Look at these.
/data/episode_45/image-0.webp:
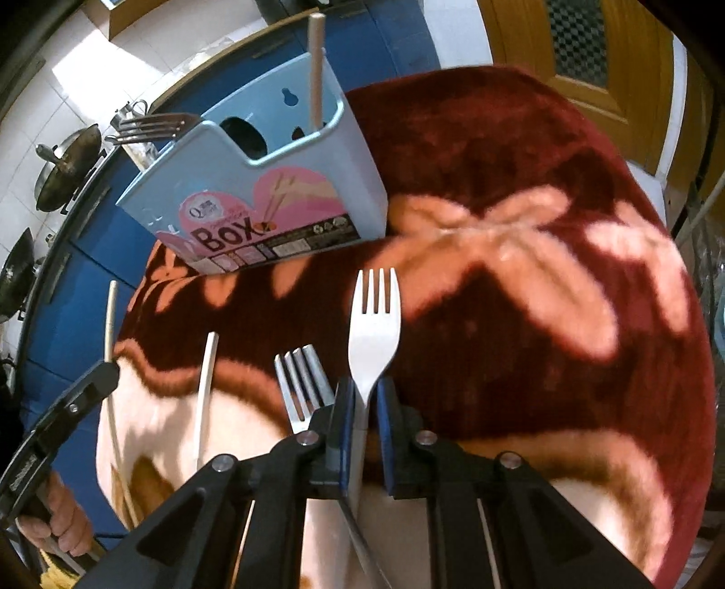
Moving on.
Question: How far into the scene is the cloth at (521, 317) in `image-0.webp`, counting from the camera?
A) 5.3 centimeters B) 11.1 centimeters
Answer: B

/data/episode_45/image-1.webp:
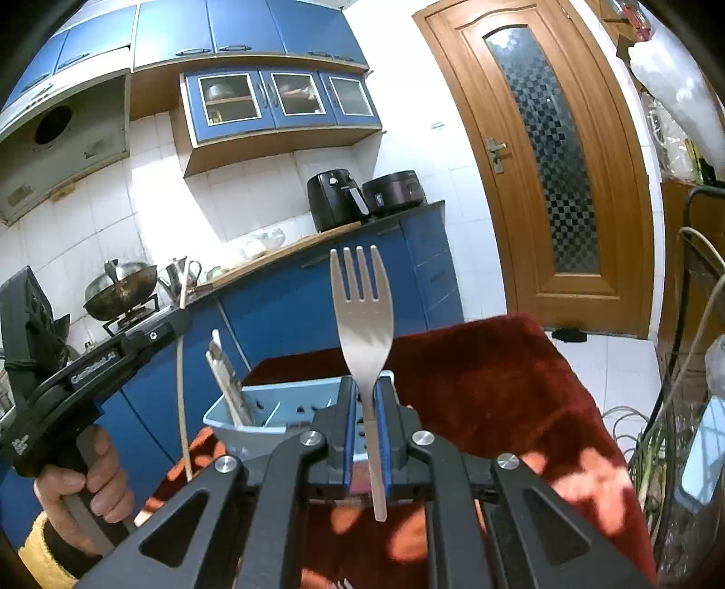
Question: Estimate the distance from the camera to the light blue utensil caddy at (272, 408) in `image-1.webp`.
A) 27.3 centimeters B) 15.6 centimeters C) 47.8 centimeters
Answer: A

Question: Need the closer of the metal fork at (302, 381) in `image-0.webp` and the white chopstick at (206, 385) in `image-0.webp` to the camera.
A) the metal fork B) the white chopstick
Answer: A

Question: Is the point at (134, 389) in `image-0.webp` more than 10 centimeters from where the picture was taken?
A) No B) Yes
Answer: B

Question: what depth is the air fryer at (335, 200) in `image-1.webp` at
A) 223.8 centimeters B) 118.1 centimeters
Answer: B

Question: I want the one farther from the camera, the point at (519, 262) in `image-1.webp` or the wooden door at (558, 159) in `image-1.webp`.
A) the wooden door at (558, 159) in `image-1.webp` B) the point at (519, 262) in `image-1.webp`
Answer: B

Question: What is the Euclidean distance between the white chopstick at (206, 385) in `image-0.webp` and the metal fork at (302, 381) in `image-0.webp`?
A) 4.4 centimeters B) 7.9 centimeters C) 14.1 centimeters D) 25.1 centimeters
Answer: B

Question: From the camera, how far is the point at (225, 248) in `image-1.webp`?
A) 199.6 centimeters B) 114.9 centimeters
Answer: B

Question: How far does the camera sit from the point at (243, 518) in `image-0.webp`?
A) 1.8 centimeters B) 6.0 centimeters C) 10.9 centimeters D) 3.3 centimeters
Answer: B

